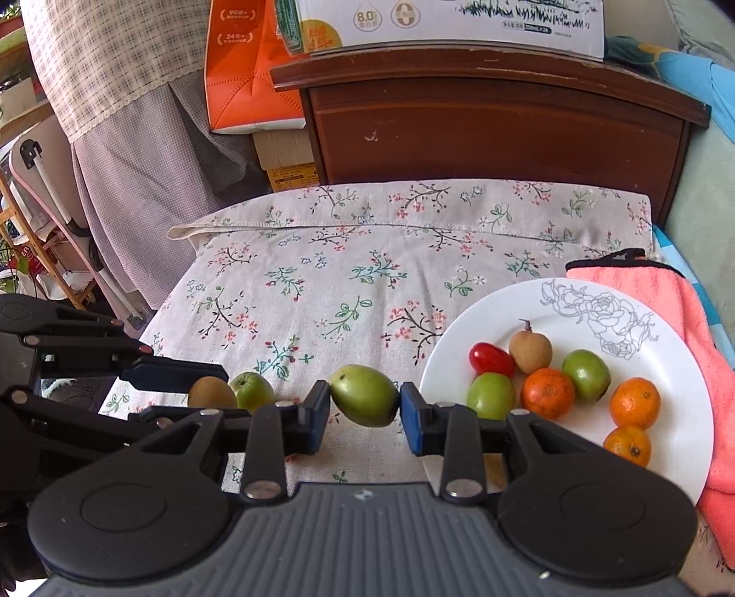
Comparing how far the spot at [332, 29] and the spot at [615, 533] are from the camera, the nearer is the spot at [615, 533].
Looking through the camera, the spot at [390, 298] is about 265 millimetres away.
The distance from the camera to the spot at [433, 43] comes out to 277 millimetres.
